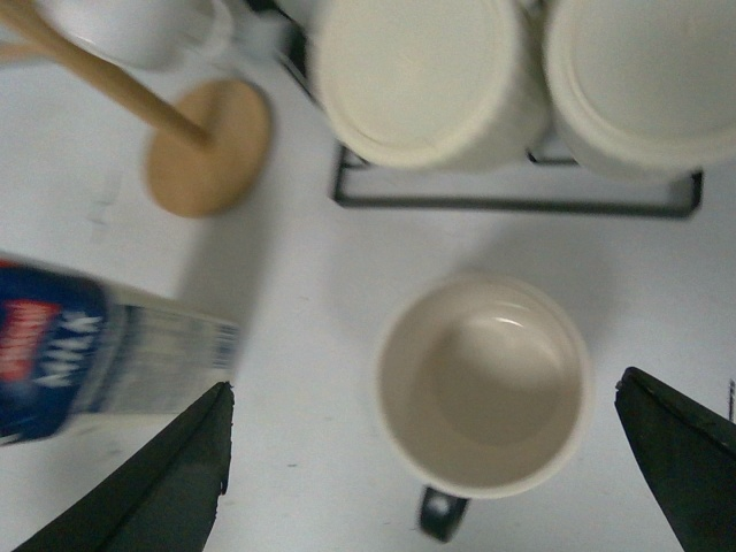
To fit around the cup seen at <484, 376>, the fingers should spread 9.3cm.
The depth of the cup seen at <484, 376> is 27.6cm.
